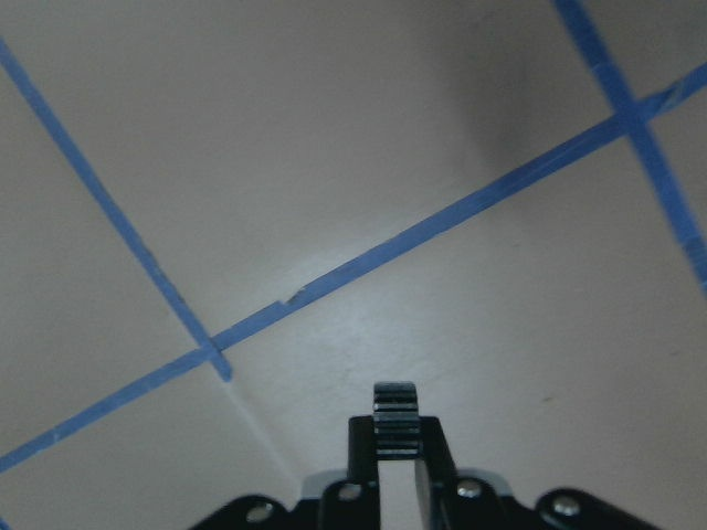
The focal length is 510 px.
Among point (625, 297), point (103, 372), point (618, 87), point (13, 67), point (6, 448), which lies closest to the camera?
point (618, 87)

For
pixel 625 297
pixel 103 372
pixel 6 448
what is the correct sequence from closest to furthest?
1. pixel 625 297
2. pixel 103 372
3. pixel 6 448

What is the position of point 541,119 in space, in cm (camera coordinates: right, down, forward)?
(8.4, -6.6, 23.1)

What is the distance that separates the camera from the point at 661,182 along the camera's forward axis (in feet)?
0.755

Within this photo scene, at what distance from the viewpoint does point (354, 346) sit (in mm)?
282

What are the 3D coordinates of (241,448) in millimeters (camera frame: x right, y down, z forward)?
(-71, 113, 317)

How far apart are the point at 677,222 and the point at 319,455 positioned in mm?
227

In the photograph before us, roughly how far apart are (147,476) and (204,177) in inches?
8.12

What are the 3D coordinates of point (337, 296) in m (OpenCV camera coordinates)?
(-0.010, 0.017, 0.275)

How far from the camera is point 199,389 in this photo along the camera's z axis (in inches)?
12.16

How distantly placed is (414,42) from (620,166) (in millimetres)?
108

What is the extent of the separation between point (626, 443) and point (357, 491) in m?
0.218

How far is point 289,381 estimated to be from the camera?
0.296m

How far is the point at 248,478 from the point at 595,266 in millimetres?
239

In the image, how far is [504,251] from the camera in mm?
252

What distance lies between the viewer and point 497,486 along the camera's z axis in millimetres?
287

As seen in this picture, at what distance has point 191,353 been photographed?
0.990 ft

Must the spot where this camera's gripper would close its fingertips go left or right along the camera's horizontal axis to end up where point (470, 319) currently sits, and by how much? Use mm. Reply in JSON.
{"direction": "right", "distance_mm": 47}

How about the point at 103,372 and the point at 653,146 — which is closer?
the point at 653,146

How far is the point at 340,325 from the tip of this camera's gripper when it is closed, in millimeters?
124

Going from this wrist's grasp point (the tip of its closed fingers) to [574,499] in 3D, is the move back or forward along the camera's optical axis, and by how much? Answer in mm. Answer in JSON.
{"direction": "back", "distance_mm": 55}

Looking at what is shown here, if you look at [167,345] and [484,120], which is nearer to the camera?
[484,120]

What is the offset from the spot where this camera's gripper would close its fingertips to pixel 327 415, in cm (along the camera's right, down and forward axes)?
(-2.8, 3.0, 13.8)

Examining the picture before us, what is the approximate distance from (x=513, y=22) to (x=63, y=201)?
250mm

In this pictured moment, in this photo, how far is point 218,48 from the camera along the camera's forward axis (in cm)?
24.7

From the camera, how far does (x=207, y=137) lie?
261mm

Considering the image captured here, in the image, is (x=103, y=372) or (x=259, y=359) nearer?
(x=259, y=359)
